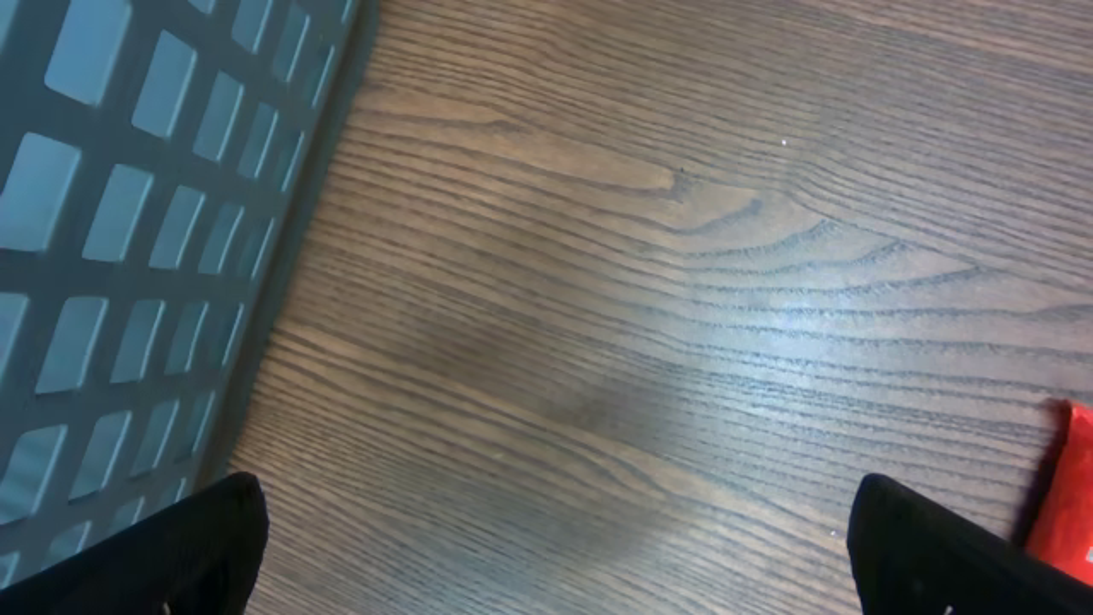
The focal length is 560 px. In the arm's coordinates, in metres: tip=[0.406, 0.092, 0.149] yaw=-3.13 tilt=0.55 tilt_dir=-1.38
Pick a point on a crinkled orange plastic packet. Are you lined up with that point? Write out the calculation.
Crinkled orange plastic packet: at (1061, 540)
Spot straight below the gripper: (583, 412)
Error right in the image ≈ 0.182 m
Error up in the image ≈ -0.043 m
Image right, in the arm's axes = (cos(yaw), sin(yaw)) = (cos(-3.13), sin(-3.13)) = (-1.000, -0.012)
Image up, in the arm's axes = (-sin(yaw), cos(yaw)) = (0.012, -1.000)
Move = error right * image right + error up * image up = 0.182 * (-1.000, -0.012) + (-0.043) * (0.012, -1.000) = (-0.183, 0.041) m
Goal = tip + move = (0.406, 0.092) + (-0.183, 0.041) = (0.223, 0.133) m
Distance to move = sqrt((-0.183)^2 + 0.041^2) = 0.188 m
Lined up (within 0.02 m)? 0.188 >= 0.02, so no
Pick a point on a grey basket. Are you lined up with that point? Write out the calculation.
Grey basket: at (176, 96)
Spot straight below the gripper: (583, 412)
Error right in the image ≈ -0.103 m
Error up in the image ≈ 0.094 m
Image right, in the arm's axes = (cos(yaw), sin(yaw)) = (cos(-3.13), sin(-3.13)) = (-1.000, -0.012)
Image up, in the arm's axes = (-sin(yaw), cos(yaw)) = (0.012, -1.000)
Move = error right * image right + error up * image up = -0.103 * (-1.000, -0.012) + 0.094 * (0.012, -1.000) = (0.104, -0.093) m
Goal = tip + move = (0.406, 0.092) + (0.104, -0.093) = (0.510, -0.001) m
Distance to move = sqrt(0.104^2 + (-0.093)^2) = 0.140 m
Lined up (within 0.02 m)? 0.140 >= 0.02, so no
